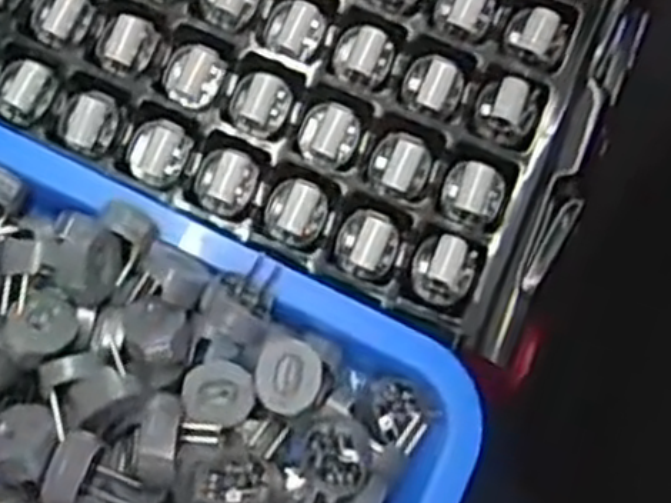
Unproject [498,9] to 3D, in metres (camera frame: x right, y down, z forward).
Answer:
(0.073, -0.107, 0.442)

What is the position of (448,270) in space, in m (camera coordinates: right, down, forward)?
(0.047, 0.007, 0.428)

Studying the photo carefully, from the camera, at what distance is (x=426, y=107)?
0.44 m

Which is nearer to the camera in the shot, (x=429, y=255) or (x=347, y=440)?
(x=347, y=440)

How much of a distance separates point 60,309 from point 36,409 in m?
0.04

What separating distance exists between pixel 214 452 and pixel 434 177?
0.14m

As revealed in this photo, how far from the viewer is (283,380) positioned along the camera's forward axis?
402 mm

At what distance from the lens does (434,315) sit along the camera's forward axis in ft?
1.40

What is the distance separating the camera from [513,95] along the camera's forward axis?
1.453ft

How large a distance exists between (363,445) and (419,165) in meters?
0.12

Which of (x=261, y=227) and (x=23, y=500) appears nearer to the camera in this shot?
(x=23, y=500)

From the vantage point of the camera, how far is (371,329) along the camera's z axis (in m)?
0.42

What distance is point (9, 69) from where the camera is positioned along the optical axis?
429 millimetres

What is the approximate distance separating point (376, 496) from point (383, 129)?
149mm

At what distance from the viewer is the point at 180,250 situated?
0.41 metres

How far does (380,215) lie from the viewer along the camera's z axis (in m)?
0.44

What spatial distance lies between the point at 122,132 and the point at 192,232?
2.24 inches

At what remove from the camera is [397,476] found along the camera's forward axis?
42.3cm

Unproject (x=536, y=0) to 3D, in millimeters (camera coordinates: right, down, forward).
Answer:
(89, -111, 441)

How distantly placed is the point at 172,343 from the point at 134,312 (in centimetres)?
2.8
